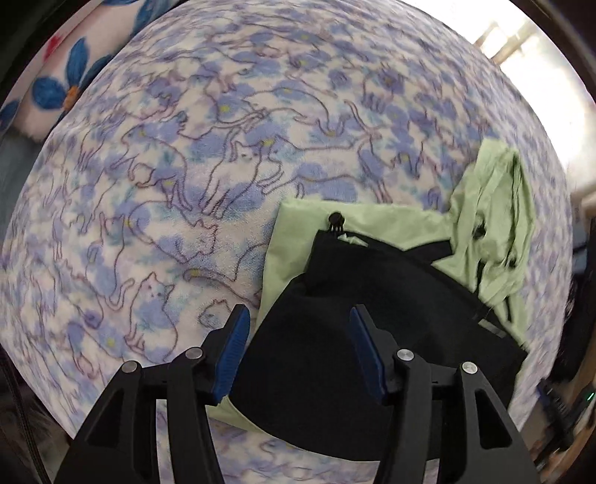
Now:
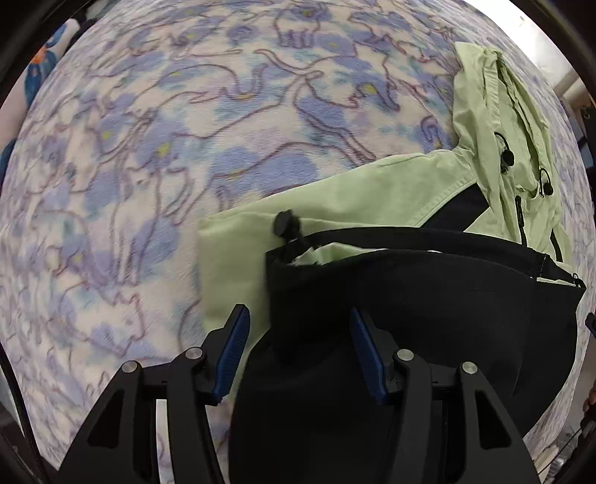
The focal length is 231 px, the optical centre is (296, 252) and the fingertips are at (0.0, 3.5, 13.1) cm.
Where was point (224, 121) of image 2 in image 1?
[313, 144]
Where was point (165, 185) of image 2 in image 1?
[263, 166]
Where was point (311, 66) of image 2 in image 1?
[376, 128]
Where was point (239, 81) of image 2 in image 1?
[329, 120]
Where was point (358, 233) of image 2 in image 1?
[369, 238]
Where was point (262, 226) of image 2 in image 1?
[321, 215]
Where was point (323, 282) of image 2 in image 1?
[343, 253]
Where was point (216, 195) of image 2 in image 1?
[296, 187]
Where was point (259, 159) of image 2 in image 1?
[327, 177]
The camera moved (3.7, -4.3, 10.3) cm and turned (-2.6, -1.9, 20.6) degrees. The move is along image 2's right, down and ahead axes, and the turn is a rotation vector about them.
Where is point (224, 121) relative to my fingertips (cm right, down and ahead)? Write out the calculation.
Match in image 1: (313, 144)
Lens distortion: too large to triangulate
Depth by eye: about 15.9 cm
Right of the camera: about -5.8 cm
Down from the camera: about -10.6 cm
From the fingertips = (right, down, depth) - fingertips = (-5.8, -10.6, 15.9) - (0.0, 3.5, 13.1) = (-5.8, -14.1, 2.8) cm
Between the fingers? no
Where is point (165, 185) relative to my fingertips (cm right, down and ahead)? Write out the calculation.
Match in image 1: (263, 166)
Lens distortion: too large to triangulate
Depth by eye: about 15.6 cm
Right of the camera: about -10.4 cm
Down from the camera: about -5.3 cm
From the fingertips = (right, down, depth) - fingertips = (-10.4, -5.3, 15.6) - (0.0, 3.5, 13.1) = (-10.4, -8.8, 2.5) cm
Between the fingers? no
